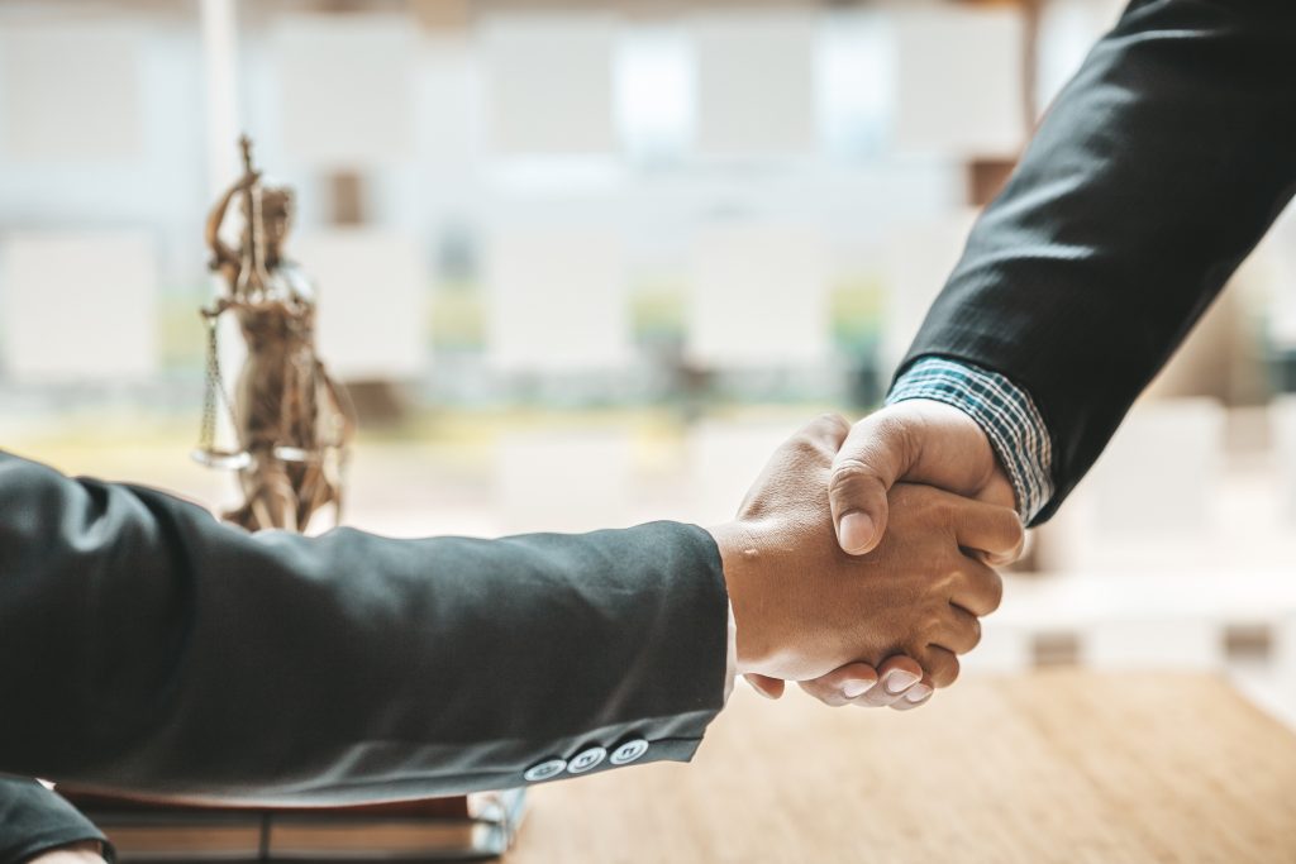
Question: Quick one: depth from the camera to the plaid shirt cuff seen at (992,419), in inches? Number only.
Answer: 33

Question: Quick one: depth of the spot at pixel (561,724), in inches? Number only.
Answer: 26

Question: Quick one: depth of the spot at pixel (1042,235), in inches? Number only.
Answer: 34

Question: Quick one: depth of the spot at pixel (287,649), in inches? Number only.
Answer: 25

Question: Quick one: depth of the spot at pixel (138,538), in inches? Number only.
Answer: 25

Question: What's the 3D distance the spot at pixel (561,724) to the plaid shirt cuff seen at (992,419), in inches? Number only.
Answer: 10

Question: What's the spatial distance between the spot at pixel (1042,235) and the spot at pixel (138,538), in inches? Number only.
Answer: 16

